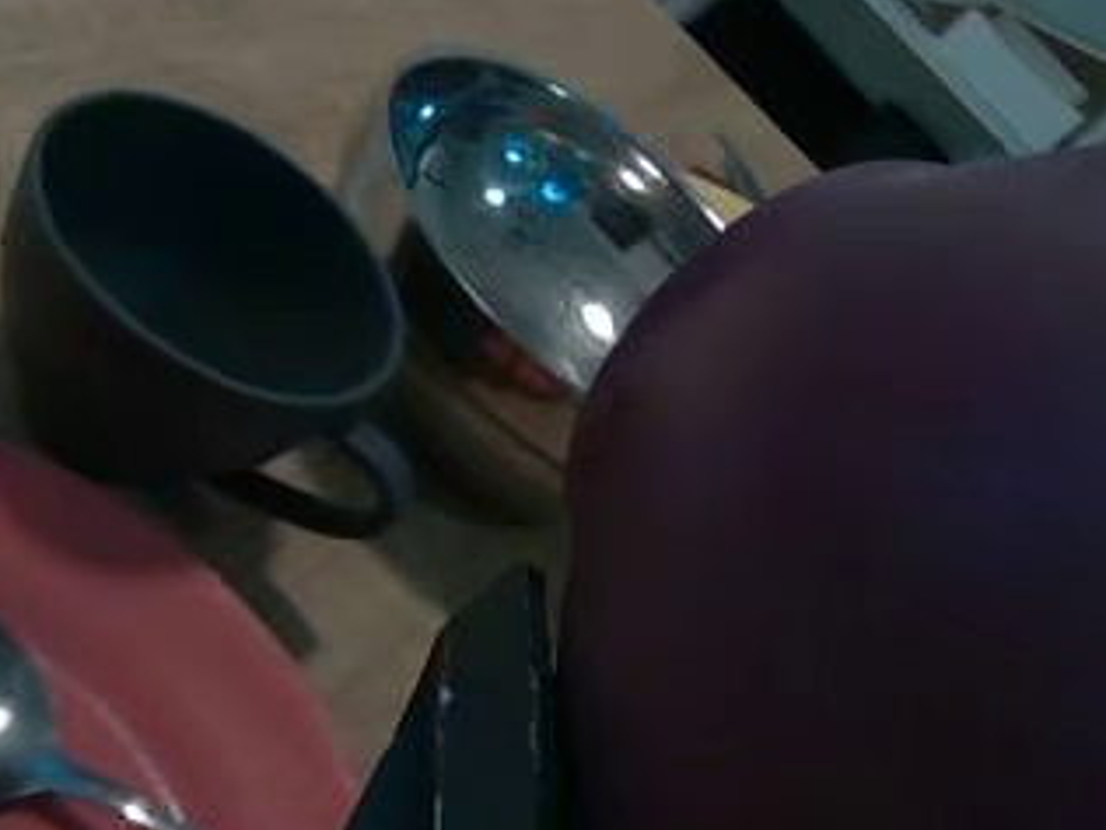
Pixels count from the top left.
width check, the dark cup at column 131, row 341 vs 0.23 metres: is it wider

no

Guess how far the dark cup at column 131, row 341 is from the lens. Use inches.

around 11.5 inches

